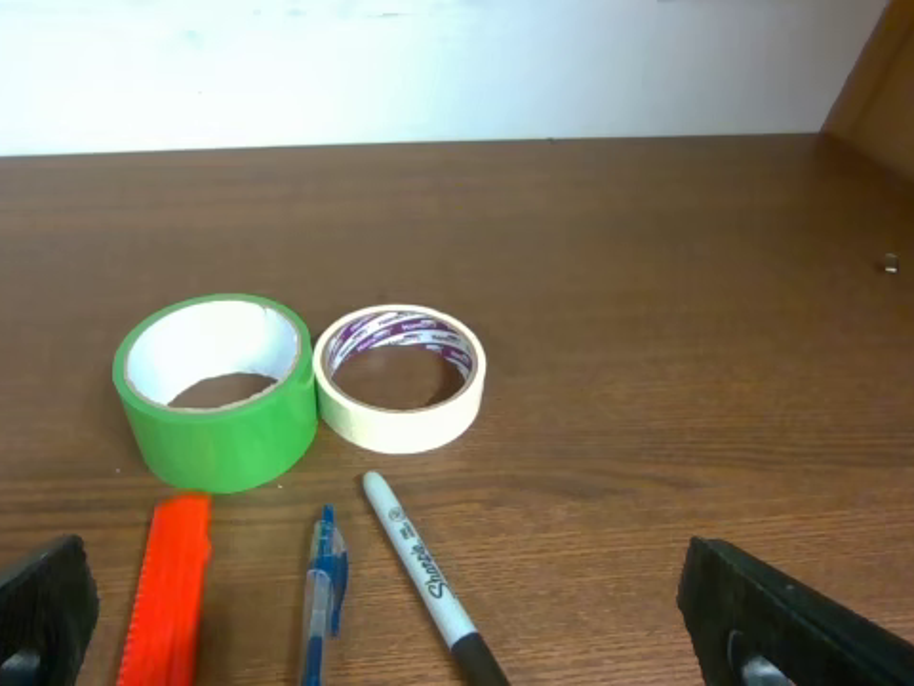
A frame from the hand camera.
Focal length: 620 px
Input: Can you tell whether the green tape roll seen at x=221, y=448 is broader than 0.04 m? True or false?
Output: true
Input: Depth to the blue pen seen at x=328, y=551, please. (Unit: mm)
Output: 254 mm or so.
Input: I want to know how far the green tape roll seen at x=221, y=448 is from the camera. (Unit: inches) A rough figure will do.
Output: Around 10 in.
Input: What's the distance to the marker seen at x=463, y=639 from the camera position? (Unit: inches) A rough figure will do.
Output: 9 in, roughly.
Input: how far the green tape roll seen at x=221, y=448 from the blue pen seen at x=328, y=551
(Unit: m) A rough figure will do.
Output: About 0.06 m, straight-line.
